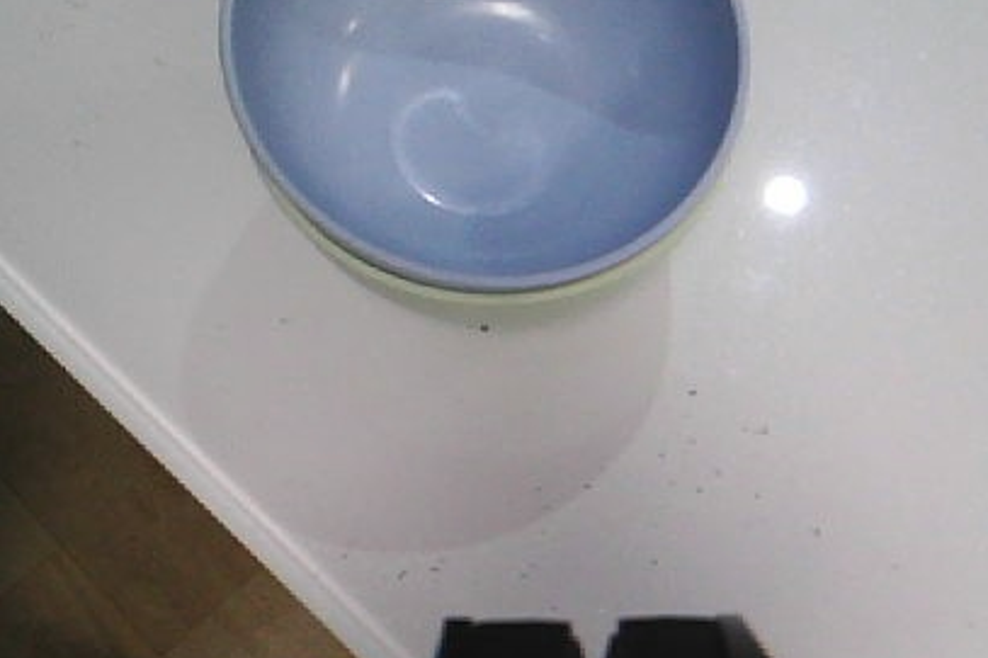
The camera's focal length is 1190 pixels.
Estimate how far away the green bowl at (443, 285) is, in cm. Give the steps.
True size ≈ 13.4 cm
Edge pixels: (224, 65), (741, 65)
Apparent size = 741 - 224 = 517 px
Depth = focal length × true size / apparent size = 1190 × 13.4 / 517 = 30.8 cm
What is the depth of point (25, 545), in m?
1.047
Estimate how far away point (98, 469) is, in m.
1.074
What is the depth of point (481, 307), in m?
0.346
